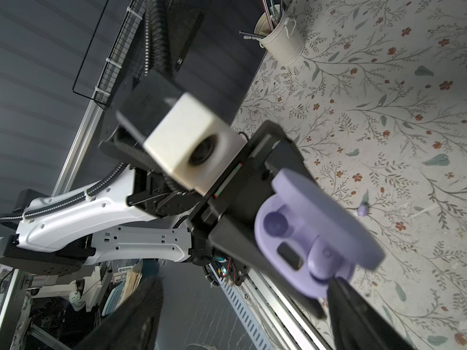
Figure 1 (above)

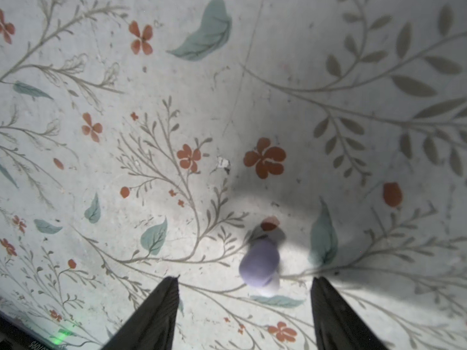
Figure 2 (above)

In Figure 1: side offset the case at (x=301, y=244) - 1 inch to the right
